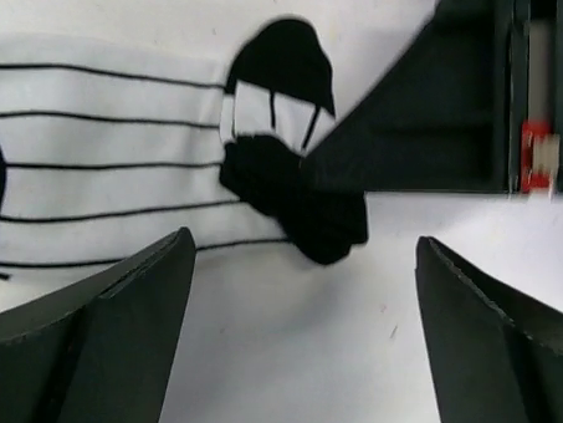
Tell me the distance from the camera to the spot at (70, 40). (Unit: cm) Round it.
It's roughly 18 centimeters from the lens.

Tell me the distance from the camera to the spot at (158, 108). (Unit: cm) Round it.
It's roughly 19 centimeters from the lens.

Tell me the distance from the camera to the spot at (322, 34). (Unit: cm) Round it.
It's roughly 23 centimeters from the lens.

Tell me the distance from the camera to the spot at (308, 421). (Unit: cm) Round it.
It's roughly 21 centimeters from the lens.

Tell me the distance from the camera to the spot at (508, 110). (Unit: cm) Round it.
It's roughly 14 centimeters from the lens.

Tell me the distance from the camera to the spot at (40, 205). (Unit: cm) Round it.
It's roughly 17 centimeters from the lens.

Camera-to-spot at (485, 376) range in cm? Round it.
Somewhere near 8 centimeters.

